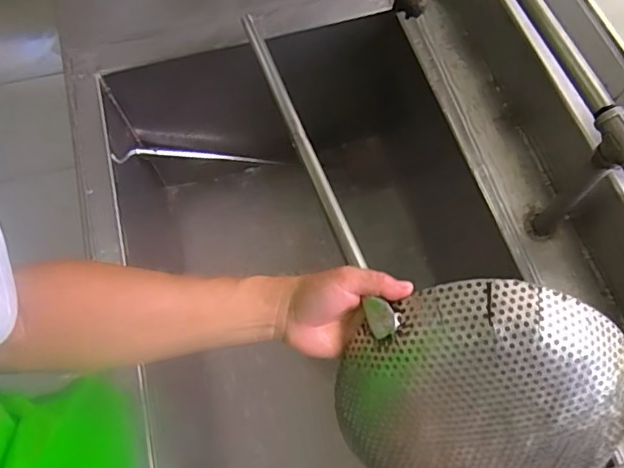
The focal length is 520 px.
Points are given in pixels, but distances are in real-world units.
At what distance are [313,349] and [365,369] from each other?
0.168ft

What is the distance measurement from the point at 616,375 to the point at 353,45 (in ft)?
1.950

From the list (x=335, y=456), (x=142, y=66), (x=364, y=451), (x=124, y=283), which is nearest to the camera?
(x=124, y=283)

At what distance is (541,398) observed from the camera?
42.3 centimetres

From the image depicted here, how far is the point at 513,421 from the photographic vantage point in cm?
43.5

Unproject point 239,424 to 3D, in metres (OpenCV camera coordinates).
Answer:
(-0.117, 0.319, 0.905)

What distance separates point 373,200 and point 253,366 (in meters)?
0.398

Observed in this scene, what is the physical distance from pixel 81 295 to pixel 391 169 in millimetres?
692

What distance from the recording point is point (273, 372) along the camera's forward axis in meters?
0.932

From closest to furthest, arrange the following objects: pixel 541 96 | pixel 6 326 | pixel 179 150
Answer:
pixel 6 326, pixel 541 96, pixel 179 150

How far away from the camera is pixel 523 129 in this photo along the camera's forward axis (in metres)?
0.681

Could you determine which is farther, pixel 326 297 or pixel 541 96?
pixel 541 96

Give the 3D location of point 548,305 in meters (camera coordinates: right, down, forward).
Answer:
(0.195, 0.059, 0.420)

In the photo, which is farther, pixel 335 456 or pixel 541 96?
pixel 335 456

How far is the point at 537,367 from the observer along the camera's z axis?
1.364ft

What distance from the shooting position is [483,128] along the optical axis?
0.706 meters

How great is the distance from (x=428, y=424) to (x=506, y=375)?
0.082 meters

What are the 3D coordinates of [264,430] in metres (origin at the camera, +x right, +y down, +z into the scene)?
(-0.076, 0.328, 0.901)

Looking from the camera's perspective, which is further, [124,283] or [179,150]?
[179,150]

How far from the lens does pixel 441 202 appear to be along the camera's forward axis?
39.15 inches

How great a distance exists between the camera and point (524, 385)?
0.422 meters

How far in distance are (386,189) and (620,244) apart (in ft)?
1.657

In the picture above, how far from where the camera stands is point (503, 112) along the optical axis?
698 mm
